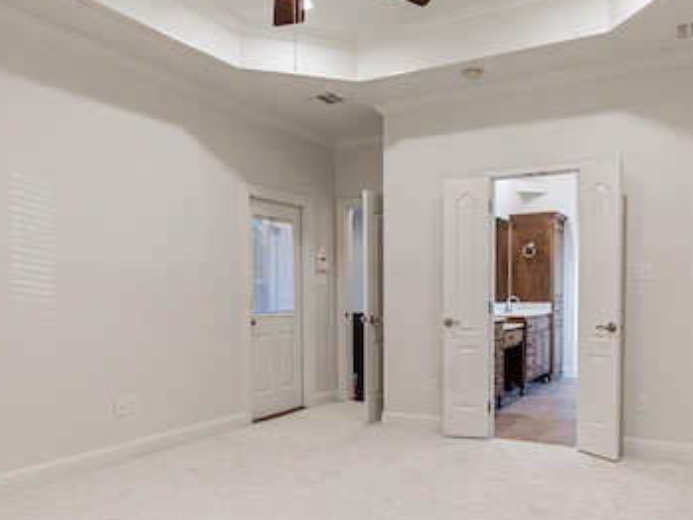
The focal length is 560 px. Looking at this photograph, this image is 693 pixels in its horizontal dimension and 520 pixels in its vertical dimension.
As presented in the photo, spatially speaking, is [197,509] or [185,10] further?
[185,10]

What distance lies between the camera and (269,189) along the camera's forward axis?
5.43 meters

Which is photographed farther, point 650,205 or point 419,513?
point 650,205

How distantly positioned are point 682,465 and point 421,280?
94.3 inches

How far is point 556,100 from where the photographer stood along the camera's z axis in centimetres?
417

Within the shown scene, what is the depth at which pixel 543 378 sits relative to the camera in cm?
700

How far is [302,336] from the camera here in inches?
228

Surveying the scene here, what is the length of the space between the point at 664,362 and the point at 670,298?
442 mm

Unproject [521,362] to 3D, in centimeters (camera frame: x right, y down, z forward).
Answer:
(202, 118, 615)

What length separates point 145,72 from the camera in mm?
4399

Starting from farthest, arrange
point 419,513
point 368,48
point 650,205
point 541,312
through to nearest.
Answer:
point 541,312
point 368,48
point 650,205
point 419,513

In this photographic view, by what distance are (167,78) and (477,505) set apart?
371cm

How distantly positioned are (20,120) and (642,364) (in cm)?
424

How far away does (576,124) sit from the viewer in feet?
13.3

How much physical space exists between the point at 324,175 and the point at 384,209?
4.48 ft

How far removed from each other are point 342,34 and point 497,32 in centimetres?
116

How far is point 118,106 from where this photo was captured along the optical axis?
4254 mm

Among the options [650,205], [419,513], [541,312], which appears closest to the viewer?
[419,513]

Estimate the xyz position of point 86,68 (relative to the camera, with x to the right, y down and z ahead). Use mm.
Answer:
(-1650, -1215, 4081)

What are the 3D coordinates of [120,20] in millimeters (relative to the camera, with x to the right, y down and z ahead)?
(-1309, -1396, 3739)

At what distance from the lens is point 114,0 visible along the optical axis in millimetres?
3616

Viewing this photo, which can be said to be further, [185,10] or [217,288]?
[217,288]

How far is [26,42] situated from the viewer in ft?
12.4
